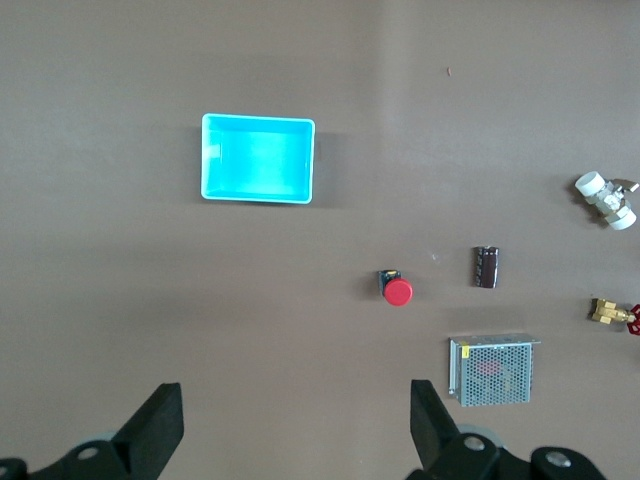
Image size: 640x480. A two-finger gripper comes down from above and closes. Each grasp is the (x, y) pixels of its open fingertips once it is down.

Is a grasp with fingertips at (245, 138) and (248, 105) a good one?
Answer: Yes

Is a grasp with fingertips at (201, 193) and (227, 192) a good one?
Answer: No

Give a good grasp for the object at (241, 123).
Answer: [[261, 133], [262, 113]]

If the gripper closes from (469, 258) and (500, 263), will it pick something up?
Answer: Yes

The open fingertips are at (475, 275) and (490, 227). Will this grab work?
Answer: No

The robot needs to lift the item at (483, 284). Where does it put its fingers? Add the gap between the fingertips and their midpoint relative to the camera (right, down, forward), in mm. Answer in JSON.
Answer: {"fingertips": [[482, 290], [486, 241]], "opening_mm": 77, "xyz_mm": [251, 34, 601]}

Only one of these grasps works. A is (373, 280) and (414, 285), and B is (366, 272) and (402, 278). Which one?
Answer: A

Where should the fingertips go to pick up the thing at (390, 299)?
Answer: [[378, 300], [408, 273]]

